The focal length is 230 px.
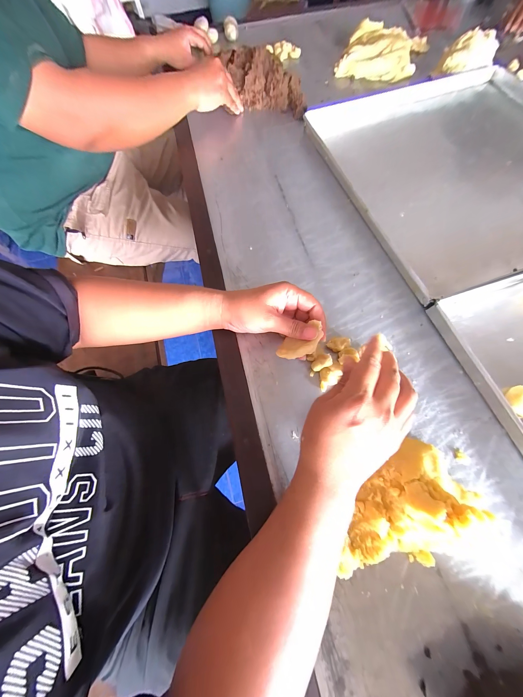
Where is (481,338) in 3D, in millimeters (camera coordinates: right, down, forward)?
(327, -15, 338)

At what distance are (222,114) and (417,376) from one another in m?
0.69

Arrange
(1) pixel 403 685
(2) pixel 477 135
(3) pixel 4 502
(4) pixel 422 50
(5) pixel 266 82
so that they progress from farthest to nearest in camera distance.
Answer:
1. (4) pixel 422 50
2. (5) pixel 266 82
3. (2) pixel 477 135
4. (1) pixel 403 685
5. (3) pixel 4 502

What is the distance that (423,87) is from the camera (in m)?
0.53

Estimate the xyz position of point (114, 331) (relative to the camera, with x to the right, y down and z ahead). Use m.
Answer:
(-0.209, -0.024, 0.326)

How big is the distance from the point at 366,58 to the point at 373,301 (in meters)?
0.70

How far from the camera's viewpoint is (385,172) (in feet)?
1.62

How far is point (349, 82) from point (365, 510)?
95.9 cm

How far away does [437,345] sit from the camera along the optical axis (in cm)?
33.8

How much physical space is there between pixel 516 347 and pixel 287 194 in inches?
18.35

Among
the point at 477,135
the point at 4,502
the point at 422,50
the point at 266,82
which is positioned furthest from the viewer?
the point at 422,50

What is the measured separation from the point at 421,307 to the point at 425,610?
371mm

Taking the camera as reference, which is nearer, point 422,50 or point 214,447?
point 214,447

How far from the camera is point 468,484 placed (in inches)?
10.90

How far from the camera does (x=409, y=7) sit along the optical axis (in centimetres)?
68.0

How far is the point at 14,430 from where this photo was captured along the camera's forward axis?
0.18 metres

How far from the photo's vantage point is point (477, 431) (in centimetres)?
29.5

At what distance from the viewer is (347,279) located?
15.16 inches

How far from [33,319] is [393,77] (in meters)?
0.93

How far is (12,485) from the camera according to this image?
17.6 cm

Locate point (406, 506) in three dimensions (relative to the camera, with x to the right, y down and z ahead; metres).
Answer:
(0.149, 0.163, 0.235)

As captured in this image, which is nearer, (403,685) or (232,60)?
(403,685)

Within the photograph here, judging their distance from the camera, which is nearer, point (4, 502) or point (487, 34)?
point (4, 502)
